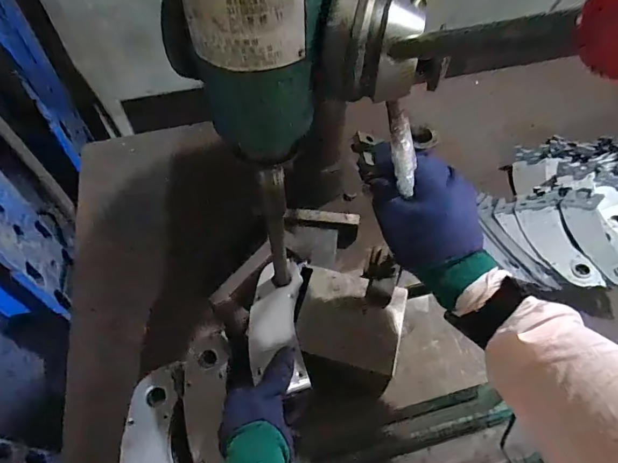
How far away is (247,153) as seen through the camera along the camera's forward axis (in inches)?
13.22

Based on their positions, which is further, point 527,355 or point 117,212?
point 117,212

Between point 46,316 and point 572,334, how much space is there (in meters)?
1.144

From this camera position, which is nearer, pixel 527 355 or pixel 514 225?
pixel 527 355

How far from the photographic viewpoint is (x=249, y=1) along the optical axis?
0.223m

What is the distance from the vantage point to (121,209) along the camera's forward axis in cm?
75.3

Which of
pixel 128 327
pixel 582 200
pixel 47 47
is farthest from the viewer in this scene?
pixel 47 47

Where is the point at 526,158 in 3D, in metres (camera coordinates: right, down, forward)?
(0.438, -0.147, 0.842)

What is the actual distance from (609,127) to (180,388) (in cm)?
100.0

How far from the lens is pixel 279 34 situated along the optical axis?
0.244 metres

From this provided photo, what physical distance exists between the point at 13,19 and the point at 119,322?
71.6cm

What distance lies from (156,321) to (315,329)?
0.990 feet

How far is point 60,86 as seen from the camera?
104.0 cm

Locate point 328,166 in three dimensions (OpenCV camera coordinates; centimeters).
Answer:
(3.0, -10.2, 65.9)

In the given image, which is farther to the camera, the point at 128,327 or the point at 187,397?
the point at 128,327

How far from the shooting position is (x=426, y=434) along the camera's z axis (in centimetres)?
55.4

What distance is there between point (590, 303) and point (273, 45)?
2.340 feet

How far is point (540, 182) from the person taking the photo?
2.628 ft

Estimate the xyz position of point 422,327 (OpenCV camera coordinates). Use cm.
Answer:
(15.9, 13.5, 58.7)

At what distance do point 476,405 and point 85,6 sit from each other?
4.219ft

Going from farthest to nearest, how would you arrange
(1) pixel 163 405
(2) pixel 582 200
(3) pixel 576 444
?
(2) pixel 582 200 → (1) pixel 163 405 → (3) pixel 576 444

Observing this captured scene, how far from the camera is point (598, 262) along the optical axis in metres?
0.670

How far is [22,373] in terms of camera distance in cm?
93.0
